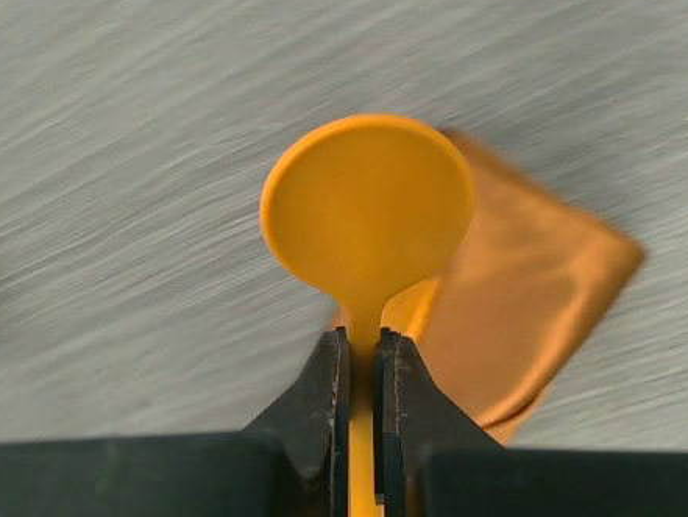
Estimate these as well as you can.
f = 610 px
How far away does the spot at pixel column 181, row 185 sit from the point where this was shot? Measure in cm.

Roughly 29.8 cm.

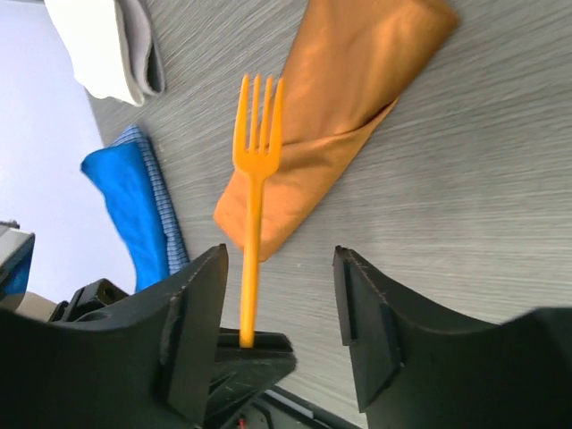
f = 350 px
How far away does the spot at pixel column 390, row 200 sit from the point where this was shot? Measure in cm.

Roughly 25.0 cm.

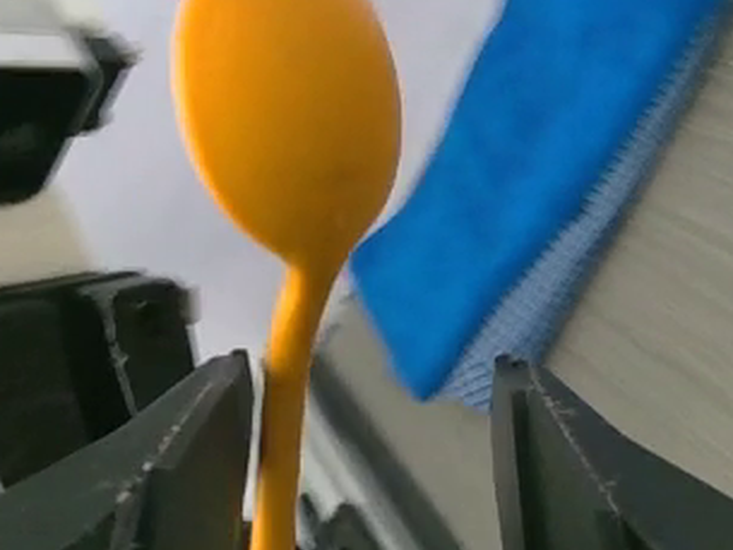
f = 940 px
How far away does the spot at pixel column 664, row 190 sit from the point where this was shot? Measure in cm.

Roughly 50.9 cm.

